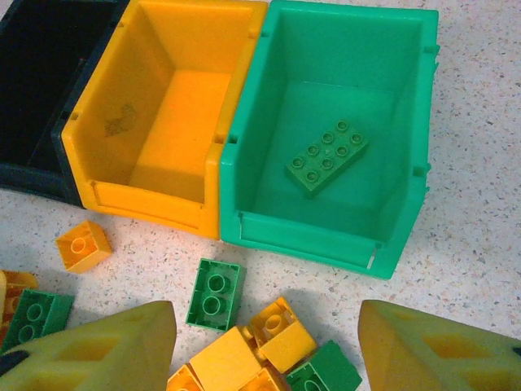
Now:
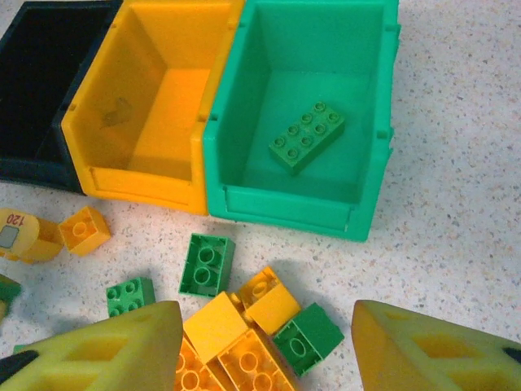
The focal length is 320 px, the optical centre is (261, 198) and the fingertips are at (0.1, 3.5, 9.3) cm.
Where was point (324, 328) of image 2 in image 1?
[340, 367]
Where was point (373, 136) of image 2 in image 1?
[408, 172]
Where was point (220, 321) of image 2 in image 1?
[230, 357]
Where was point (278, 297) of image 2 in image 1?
[294, 335]
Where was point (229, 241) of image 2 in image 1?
[241, 268]
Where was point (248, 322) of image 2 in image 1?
[260, 360]
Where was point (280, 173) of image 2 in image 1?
[296, 195]
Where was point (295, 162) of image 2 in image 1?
[315, 186]
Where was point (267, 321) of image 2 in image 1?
[280, 359]
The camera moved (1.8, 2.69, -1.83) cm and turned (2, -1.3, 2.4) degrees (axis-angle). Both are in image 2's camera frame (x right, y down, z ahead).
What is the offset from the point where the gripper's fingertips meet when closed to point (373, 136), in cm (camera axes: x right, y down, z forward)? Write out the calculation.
Same point in image 1: (408, 172)
Lens distortion: small
With the camera's turn undone = (408, 172) rotated by (-2, 1.3, -2.4) degrees = (415, 177)
Parallax in x = 415 - 373 = 42 px
Pixels from centre = 415 - 261 = 154 px
Depth = (focal length * move right - pixels from centre * move ahead) / parallax = (320 * 1.8 - 154 * (-1.83)) / 42 = (576 - (-281.82)) / 42 = 857.82 / 42 = 20.4 cm
Right of the camera = (x - centre x) * depth / focal length = (373 - 261) * 20.4 / 320 = 7.1 cm
Down from the camera = (y - centre y) * depth / focal length = (136 - 198) * 20.4 / 320 = -4.0 cm
Offset = (right, down, depth) - fingertips = (7.1, -4.0, 20.4) - (0.1, 3.5, 9.3) = (7.0, -7.5, 11.1) cm
If I closed now, would that point be between the fingertips? no
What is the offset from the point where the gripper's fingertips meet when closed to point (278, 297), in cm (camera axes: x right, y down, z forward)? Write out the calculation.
Same point in image 1: (294, 335)
Lens distortion: small
With the camera's turn undone = (294, 335) rotated by (-2, 1.3, -2.4) degrees = (308, 347)
Parallax in y = 347 - 297 = 50 px
Pixels from centre = 347 - 198 = 149 px
Depth = (focal length * move down - pixels from centre * move ahead) / parallax = (320 * 2.69 - 149 * (-1.83)) / 50 = (860.8 - (-272.67)) / 50 = 1133.47 / 50 = 22.7 cm
Right of the camera = (x - centre x) * depth / focal length = (278 - 261) * 22.7 / 320 = 1.2 cm
Down from the camera = (y - centre y) * depth / focal length = (297 - 198) * 22.7 / 320 = 7.0 cm
Offset = (right, down, depth) - fingertips = (1.2, 7.0, 22.7) - (0.1, 3.5, 9.3) = (1.1, 3.5, 13.4) cm
If I closed now, would that point be between the fingertips? no
